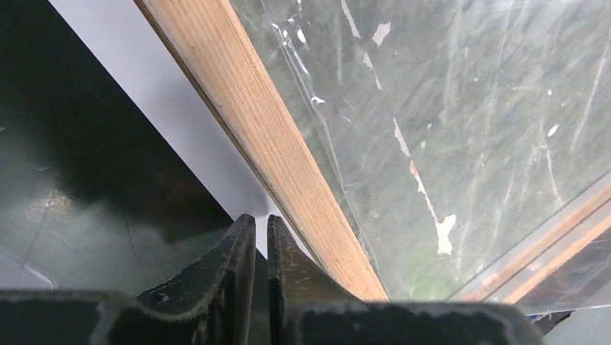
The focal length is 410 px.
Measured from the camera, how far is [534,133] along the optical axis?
229mm

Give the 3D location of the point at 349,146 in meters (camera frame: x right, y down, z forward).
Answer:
(0.018, -0.011, 0.169)

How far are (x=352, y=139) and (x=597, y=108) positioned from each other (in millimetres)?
172

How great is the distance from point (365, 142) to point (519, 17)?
86mm

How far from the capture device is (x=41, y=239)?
4.76 inches

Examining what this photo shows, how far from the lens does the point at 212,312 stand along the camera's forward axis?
2.53 inches

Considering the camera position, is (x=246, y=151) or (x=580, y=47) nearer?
(x=246, y=151)

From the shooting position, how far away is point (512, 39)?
18.4 cm

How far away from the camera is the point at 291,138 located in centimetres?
13.9

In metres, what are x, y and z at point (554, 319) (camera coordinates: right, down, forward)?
(0.228, 0.135, 0.387)

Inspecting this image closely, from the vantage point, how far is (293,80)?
0.141 meters

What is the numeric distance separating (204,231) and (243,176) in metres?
0.029

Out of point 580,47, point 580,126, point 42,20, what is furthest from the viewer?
point 580,126

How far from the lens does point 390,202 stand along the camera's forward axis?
0.199 metres

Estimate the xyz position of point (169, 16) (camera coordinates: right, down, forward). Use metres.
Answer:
(-0.035, -0.040, 0.102)

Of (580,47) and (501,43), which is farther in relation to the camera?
(580,47)

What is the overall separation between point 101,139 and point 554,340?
469 mm

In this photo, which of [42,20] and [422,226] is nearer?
[42,20]

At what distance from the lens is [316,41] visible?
13.8 centimetres

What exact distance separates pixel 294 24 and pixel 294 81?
0.063 feet

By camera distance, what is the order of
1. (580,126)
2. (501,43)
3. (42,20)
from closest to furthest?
(42,20) < (501,43) < (580,126)

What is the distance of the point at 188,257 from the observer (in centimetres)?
15.2

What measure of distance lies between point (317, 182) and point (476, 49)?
0.297 ft
